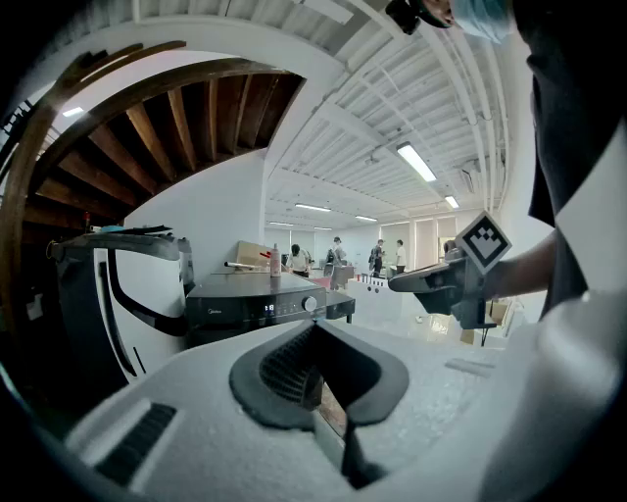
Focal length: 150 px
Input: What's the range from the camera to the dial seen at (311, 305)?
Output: Around 64.2 centimeters.
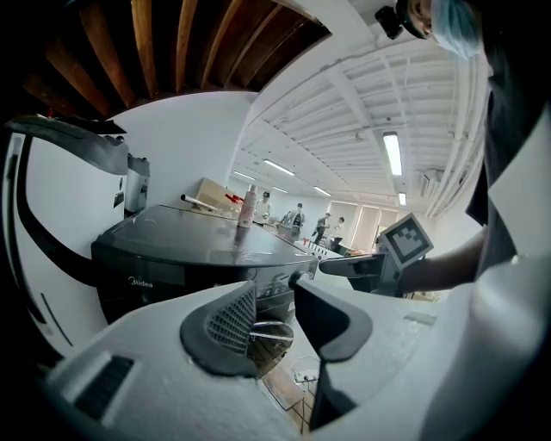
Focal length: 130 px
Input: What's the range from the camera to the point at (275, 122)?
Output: Around 226.4 centimeters.
